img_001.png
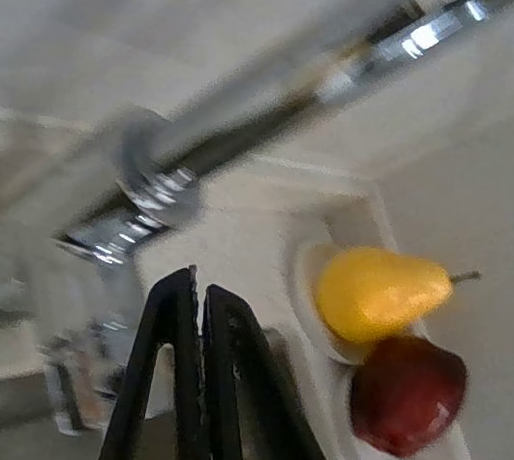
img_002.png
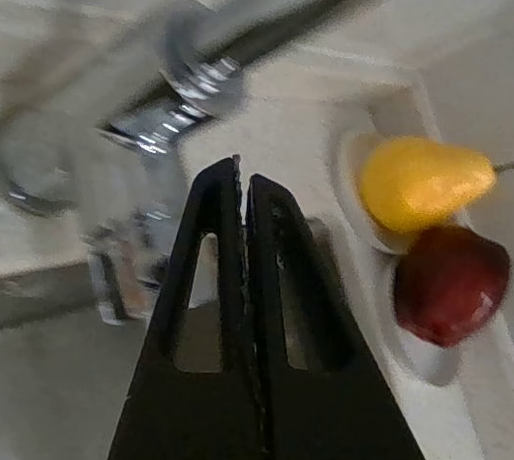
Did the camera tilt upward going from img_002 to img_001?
Yes
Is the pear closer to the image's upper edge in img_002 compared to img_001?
Yes
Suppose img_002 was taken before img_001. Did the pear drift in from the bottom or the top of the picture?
The top
